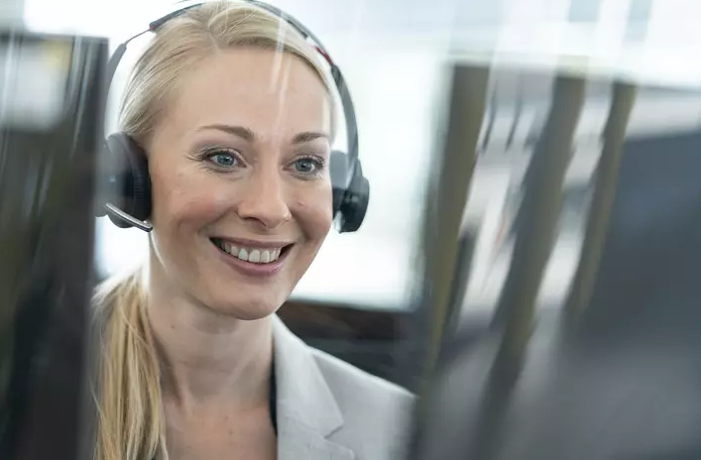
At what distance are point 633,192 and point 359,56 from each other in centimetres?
38

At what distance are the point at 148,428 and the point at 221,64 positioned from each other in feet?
1.29

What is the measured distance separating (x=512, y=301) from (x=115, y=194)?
46 cm

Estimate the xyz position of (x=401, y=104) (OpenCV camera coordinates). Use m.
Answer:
(0.06, -0.14, 0.85)

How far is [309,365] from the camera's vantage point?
33.2 inches

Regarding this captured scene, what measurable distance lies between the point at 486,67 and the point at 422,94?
0.28 feet

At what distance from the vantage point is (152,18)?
0.78 meters

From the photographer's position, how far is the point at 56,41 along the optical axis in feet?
2.46

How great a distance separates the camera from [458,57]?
87cm

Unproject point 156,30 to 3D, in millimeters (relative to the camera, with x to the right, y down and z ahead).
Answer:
(-201, -207, 778)

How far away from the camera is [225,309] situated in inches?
31.8

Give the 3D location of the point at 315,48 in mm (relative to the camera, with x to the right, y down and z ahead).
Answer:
(-38, -198, 817)

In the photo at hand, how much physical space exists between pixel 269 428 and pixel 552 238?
0.40 metres

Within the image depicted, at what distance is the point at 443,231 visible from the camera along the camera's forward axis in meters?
0.86

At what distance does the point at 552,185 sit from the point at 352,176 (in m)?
0.25

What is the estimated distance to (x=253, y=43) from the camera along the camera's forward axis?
793 millimetres

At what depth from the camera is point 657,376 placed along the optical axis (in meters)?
0.93

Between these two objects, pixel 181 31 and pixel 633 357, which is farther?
pixel 633 357

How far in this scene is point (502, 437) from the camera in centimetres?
89
